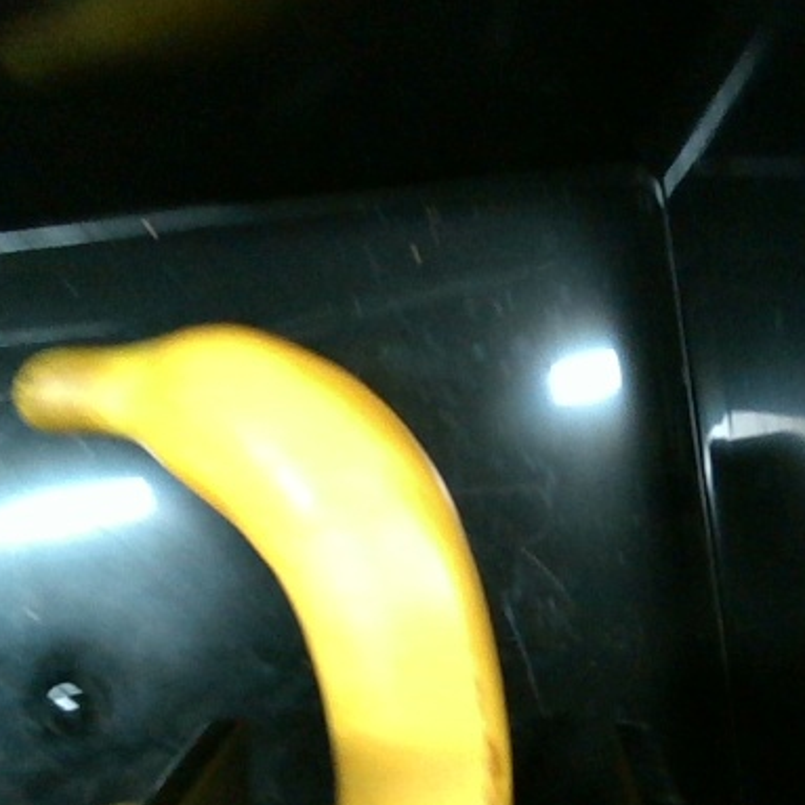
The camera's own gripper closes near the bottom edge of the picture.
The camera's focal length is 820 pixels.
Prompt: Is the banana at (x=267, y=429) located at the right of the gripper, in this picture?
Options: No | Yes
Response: No

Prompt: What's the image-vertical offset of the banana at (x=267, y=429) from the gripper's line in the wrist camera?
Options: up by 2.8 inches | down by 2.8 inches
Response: up by 2.8 inches

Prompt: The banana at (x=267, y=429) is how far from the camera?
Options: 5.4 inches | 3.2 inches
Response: 5.4 inches

